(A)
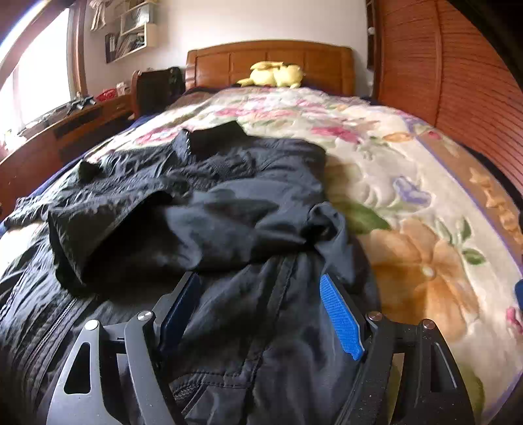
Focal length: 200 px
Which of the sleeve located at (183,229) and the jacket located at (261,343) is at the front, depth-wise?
The jacket sits closer.

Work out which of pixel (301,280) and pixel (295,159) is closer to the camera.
Pixel (301,280) is the nearer one.

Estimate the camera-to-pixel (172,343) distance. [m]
The camera is 0.067 m from pixel (172,343).

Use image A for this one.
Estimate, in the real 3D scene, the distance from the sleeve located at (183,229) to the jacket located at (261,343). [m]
Roughly 0.101 m in a straight line.

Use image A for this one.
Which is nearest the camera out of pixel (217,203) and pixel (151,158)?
Pixel (217,203) is the nearer one.

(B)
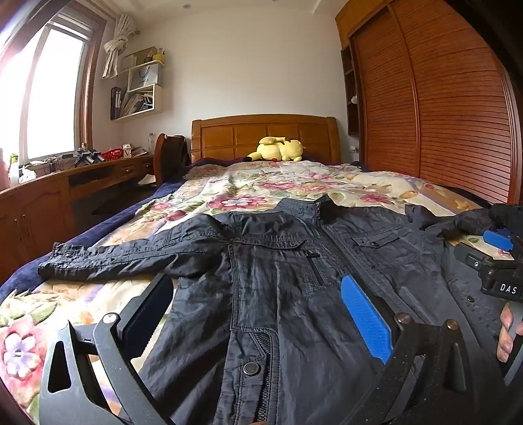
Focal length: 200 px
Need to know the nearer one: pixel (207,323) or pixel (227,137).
I'd say pixel (207,323).

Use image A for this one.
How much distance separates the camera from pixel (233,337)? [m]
Somewhere near 0.107 m.

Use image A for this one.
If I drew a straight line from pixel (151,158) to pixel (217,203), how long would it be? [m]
Straight line: 0.253 m.

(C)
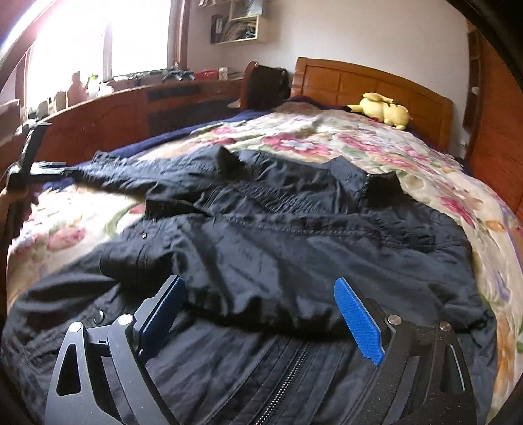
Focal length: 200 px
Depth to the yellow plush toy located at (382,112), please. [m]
Somewhere near 1.031 m.

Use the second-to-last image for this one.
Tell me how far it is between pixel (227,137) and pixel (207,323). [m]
Best guess: 1.722 m.

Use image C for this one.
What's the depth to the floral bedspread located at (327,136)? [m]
The camera is 0.688 m from the floral bedspread located at (327,136).

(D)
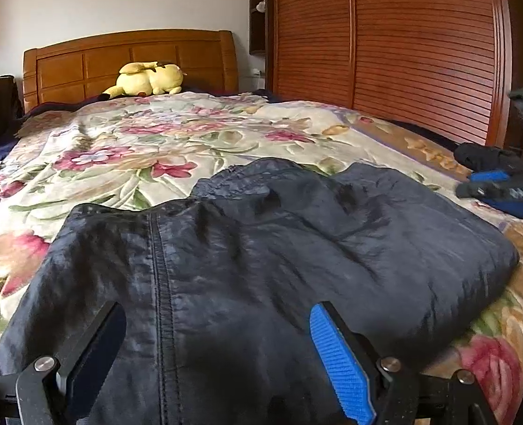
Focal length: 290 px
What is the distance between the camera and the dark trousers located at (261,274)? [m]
It's about 0.183 m away.

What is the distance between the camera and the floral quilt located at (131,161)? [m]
Its depth is about 0.546 m.

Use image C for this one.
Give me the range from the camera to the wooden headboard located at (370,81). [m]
Its depth is about 1.126 m.

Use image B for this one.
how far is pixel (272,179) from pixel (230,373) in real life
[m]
Around 1.049 m, point to point.

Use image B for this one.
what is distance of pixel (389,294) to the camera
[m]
I'd estimate 0.205 m.

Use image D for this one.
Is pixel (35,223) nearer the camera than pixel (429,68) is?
yep

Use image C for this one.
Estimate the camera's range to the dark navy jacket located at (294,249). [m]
0.201 m or so.

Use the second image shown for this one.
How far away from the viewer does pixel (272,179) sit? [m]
The depth is 1.113 m.

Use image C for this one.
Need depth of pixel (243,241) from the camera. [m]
Looks like 0.196 m.

